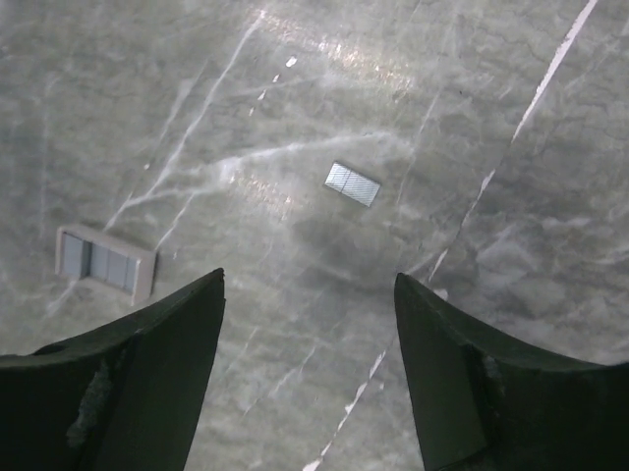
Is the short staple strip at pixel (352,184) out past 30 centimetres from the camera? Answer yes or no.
No.
